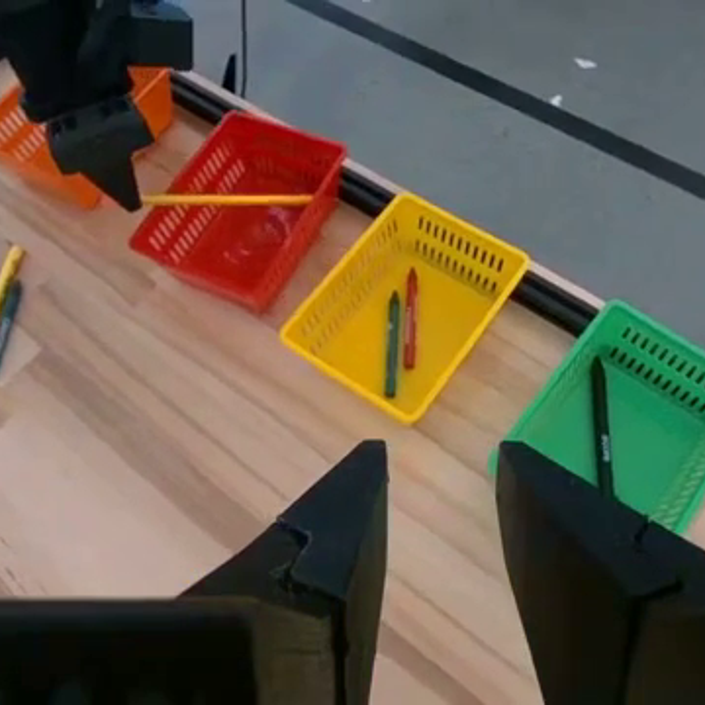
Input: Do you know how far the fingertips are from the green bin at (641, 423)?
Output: approx. 15.0 inches
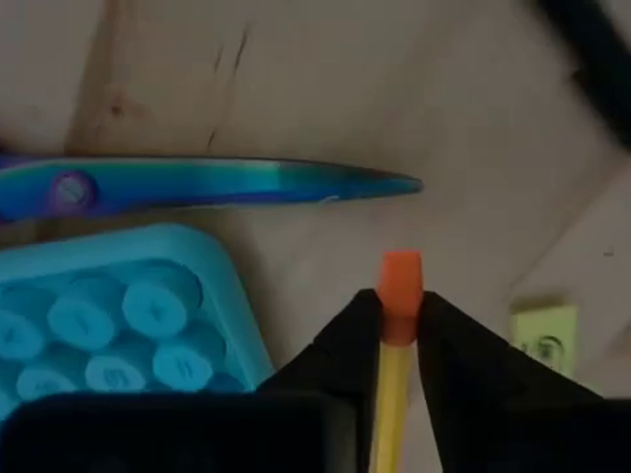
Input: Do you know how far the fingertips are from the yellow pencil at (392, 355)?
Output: approx. 0.4 inches
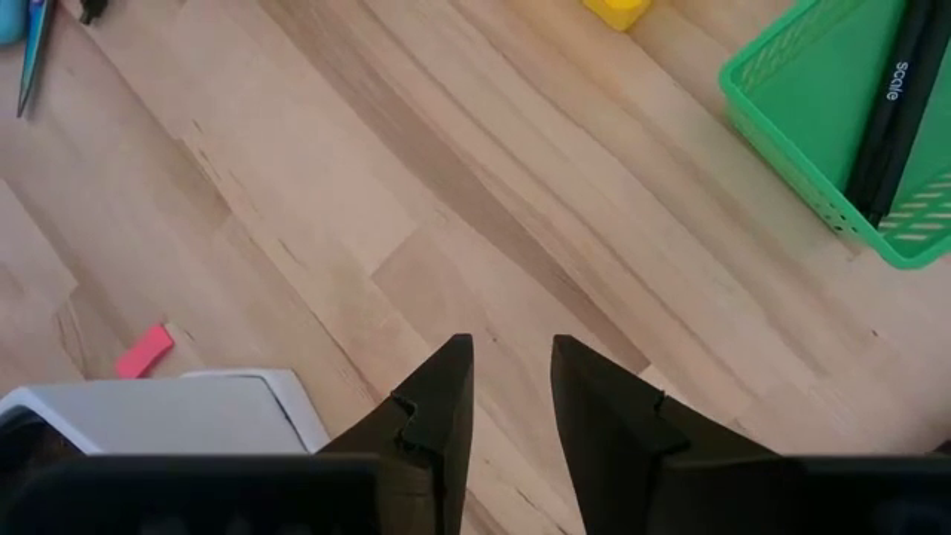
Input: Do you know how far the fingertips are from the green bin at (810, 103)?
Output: approx. 9.4 inches
